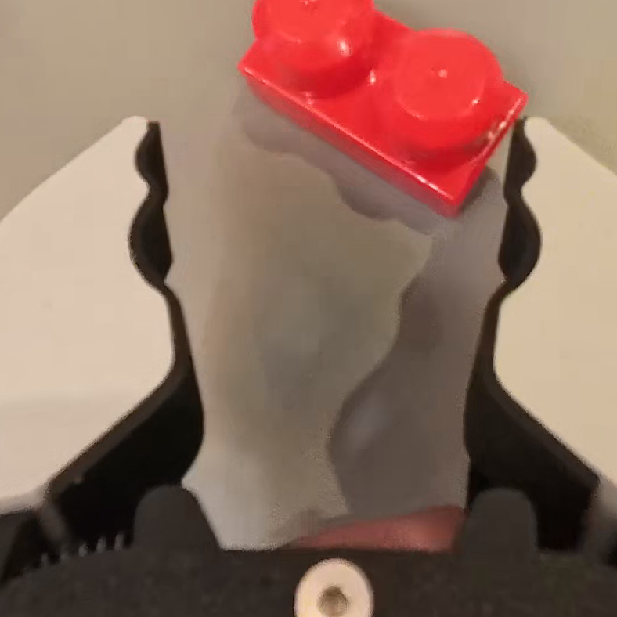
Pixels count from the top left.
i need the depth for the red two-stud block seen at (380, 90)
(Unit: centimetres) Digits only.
12.6
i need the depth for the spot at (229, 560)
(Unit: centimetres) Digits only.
5.8
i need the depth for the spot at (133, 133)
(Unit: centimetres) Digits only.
11.3
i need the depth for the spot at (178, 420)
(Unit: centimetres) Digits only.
7.7
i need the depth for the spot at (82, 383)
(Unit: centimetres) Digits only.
7.6
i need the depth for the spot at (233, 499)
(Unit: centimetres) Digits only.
16.2
